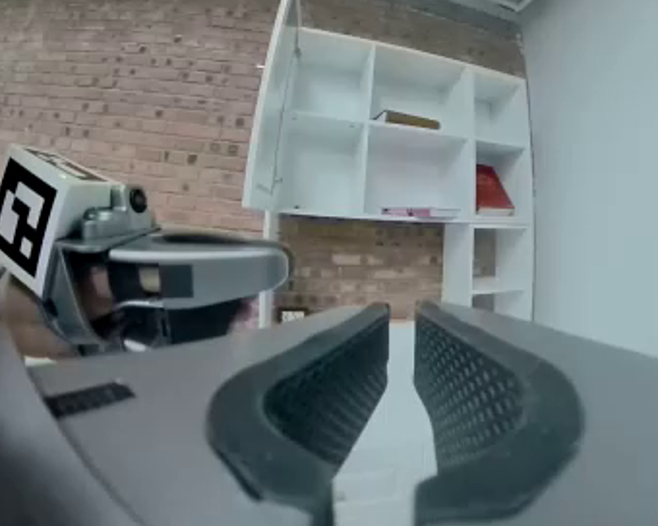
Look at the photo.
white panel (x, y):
(273, 87)
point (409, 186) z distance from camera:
115.6 cm
